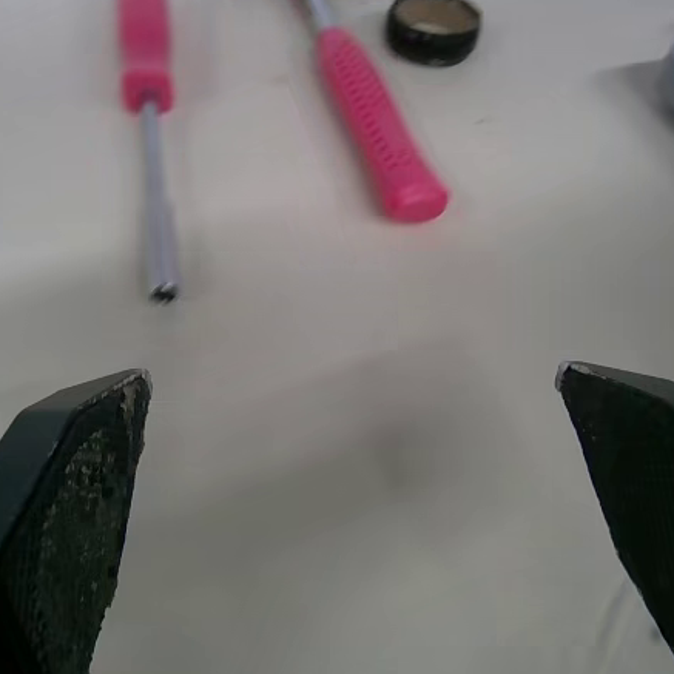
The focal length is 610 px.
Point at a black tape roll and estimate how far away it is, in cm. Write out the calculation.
Position in the image: (431, 28)
Opposite edges: (388, 21), (478, 36)
Span in pixels = √((478 - 388)² + (36 - 21)²) = 91 px
Physical span ≈ 3.5 cm
Depth = focal length × physical span / span in pixels = 610 × 3.5 / 91 = 23.5 cm
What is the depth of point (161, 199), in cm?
17.4
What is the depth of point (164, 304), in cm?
15.7
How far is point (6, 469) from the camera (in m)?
0.064
